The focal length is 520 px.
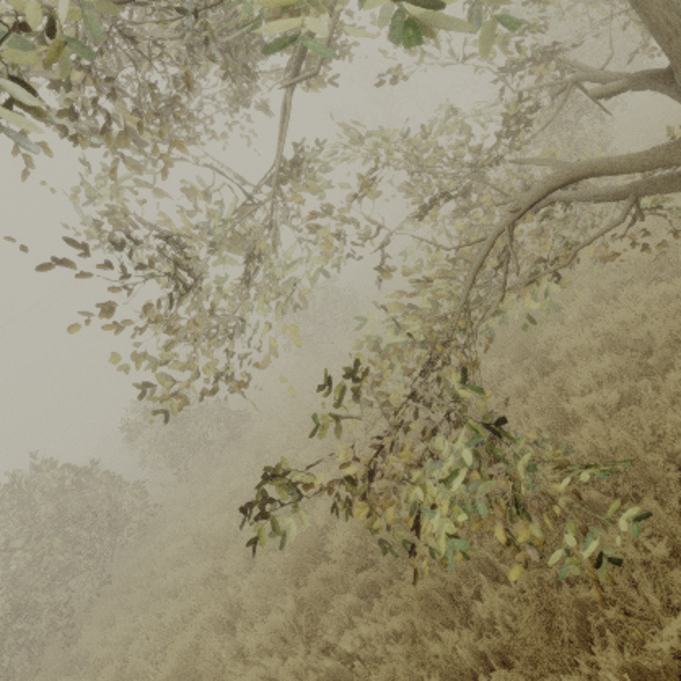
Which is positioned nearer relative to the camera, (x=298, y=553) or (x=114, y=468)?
(x=298, y=553)

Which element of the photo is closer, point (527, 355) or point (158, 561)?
point (527, 355)

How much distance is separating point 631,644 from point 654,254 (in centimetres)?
568

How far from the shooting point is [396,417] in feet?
13.2

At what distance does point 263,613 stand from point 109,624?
5.31m

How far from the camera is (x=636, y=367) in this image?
5958 millimetres

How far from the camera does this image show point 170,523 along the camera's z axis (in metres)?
13.3

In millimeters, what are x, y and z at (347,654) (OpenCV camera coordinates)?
(100, 3136, 5632)

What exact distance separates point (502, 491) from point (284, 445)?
368 inches

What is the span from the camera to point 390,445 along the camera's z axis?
381cm

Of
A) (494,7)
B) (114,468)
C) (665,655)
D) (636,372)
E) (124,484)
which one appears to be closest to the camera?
(665,655)

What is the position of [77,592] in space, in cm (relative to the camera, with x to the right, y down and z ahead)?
(-643, 611, 1405)

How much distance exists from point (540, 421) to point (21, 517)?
11.6 m

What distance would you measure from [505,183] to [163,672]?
23.5 ft

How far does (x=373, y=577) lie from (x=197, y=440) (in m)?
11.9

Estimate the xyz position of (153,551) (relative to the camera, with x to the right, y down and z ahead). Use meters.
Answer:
(-4.20, 4.72, 12.76)

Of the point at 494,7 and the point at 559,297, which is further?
the point at 559,297

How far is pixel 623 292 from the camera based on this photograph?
7336 mm

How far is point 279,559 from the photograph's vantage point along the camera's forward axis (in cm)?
744

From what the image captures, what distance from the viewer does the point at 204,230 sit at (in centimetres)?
477

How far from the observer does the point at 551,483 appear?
3.37 metres

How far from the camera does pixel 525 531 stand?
3.08 m

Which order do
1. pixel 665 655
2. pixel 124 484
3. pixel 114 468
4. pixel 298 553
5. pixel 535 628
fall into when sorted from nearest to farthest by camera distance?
pixel 665 655, pixel 535 628, pixel 298 553, pixel 124 484, pixel 114 468
